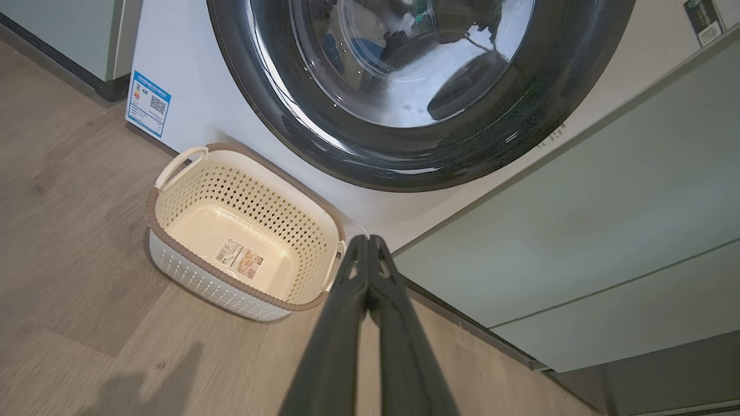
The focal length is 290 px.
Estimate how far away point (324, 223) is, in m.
0.56
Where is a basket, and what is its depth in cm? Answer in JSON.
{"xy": [197, 282], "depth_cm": 40.9}
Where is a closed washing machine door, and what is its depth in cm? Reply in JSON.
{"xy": [300, 142], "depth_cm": 44.3}
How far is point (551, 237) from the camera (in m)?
0.53
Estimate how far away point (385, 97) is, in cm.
41.6
